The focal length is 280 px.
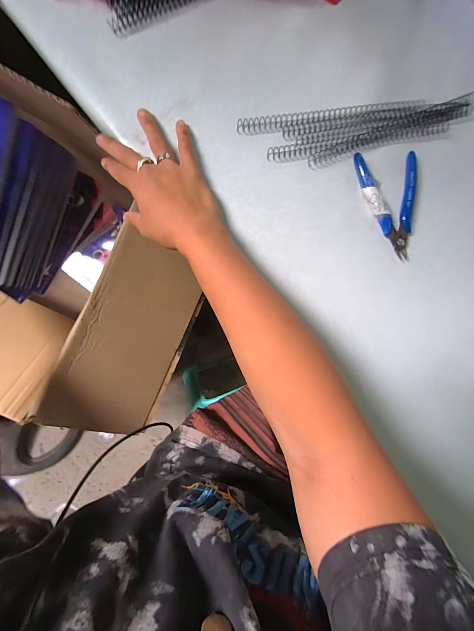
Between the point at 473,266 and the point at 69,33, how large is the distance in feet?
1.69

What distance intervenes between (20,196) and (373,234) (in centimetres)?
41.7

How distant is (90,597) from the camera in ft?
0.49

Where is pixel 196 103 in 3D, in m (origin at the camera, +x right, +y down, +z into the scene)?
(-0.045, -0.232, 0.306)

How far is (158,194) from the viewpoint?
0.874ft

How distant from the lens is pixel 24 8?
0.30m

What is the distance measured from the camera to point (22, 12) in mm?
305

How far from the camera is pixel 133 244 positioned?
1.410 ft

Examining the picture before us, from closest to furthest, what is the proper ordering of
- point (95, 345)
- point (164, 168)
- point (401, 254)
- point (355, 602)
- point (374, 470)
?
point (355, 602)
point (374, 470)
point (164, 168)
point (401, 254)
point (95, 345)

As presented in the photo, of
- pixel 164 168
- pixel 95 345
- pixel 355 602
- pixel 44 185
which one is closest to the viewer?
pixel 355 602

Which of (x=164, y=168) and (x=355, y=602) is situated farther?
(x=164, y=168)

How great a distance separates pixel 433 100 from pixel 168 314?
1.494 ft

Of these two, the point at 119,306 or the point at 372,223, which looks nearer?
the point at 372,223

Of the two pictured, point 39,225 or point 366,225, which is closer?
point 366,225

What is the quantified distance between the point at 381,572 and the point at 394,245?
0.951 feet

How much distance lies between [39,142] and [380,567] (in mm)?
511

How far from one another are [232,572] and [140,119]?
0.40m

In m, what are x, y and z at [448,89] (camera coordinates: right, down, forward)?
(0.242, -0.259, 0.318)

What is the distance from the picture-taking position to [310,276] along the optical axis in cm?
30.4

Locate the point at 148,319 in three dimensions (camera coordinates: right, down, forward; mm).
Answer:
(-151, 7, 473)

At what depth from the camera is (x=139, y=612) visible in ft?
0.50

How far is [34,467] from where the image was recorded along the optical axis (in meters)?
1.02

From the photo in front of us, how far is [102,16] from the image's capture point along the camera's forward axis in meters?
0.30
